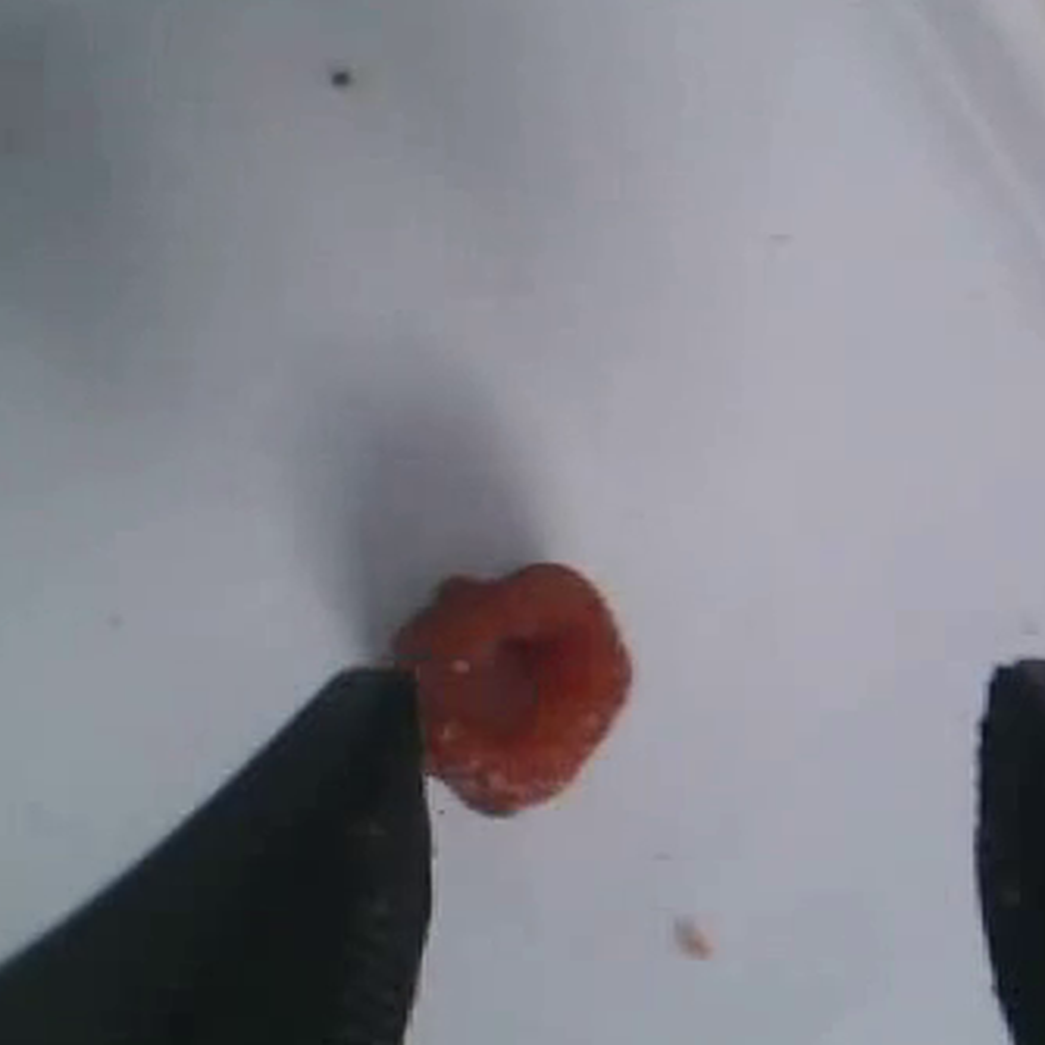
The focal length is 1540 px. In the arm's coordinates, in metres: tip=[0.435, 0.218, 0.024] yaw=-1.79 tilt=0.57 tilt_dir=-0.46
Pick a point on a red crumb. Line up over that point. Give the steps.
Red crumb: pixel (517, 658)
Where the gripper would land: (631, 744)
Error right in the picture: about -0.013 m
Error up in the picture: about 0.009 m
Picture right, in the arm's axes = (cos(yaw), sin(yaw)) = (cos(-1.79), sin(-1.79)) = (-0.217, -0.976)
Picture up, in the arm's axes = (-sin(yaw), cos(yaw)) = (0.976, -0.217)
Move = error right * picture right + error up * picture up = -0.013 * (-0.217, -0.976) + 0.009 * (0.976, -0.217) = (0.012, 0.011) m
New position = tip + move = (0.435, 0.218) + (0.012, 0.011) = (0.447, 0.229) m
Distance to move = sqrt(0.012^2 + 0.011^2) = 0.016 m
Lined up already (within 0.02 m)? 0.016 < 0.02, so yes
